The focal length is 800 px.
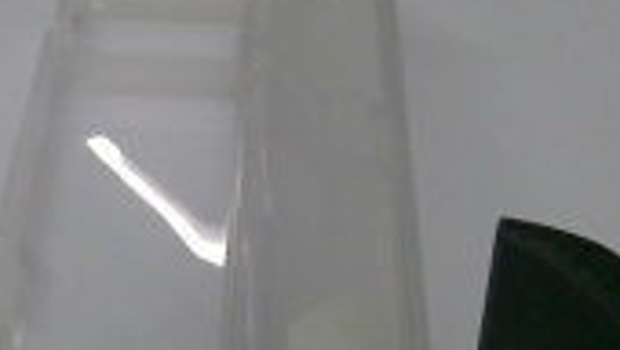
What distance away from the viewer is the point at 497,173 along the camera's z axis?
283 millimetres

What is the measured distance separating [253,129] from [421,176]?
2.30 inches

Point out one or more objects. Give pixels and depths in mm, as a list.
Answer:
- case (140, 297): 237 mm

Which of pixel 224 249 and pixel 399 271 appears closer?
pixel 399 271

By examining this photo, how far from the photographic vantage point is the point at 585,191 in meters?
0.28

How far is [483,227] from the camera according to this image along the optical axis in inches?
10.58

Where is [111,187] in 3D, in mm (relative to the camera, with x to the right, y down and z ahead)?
(-66, 4, 259)

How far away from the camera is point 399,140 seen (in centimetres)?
19.9

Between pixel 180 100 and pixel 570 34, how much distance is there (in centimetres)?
15.1

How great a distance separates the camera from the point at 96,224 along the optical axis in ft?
0.82

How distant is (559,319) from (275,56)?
20.5 centimetres

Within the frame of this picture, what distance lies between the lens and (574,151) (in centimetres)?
29.2

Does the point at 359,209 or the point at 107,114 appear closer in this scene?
the point at 359,209

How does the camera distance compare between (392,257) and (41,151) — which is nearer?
(392,257)

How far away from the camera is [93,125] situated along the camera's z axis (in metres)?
0.27

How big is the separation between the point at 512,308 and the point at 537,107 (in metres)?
0.21

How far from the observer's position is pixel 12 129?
26.8cm

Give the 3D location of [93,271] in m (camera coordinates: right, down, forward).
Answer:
(-0.068, 0.030, 0.240)
